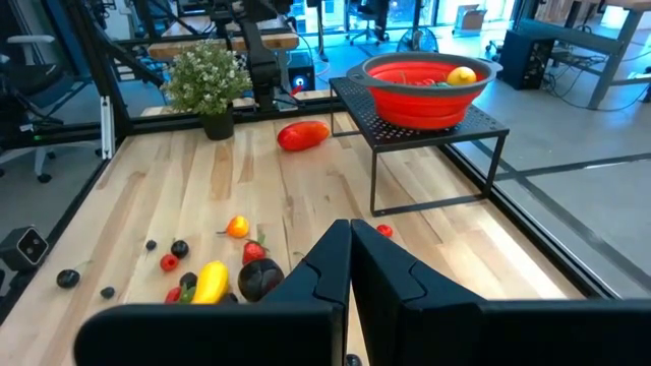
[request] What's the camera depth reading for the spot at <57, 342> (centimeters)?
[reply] about 38 cm
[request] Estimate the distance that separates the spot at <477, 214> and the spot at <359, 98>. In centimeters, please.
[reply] about 29 cm
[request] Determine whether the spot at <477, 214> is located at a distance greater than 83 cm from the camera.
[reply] nope
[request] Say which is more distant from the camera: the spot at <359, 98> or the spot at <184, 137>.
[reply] the spot at <184, 137>
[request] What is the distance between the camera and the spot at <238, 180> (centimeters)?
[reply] about 65 cm
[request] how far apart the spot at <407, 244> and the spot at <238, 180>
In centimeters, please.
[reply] about 35 cm
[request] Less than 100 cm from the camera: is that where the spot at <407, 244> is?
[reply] yep
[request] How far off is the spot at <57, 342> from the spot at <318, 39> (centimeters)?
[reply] about 390 cm
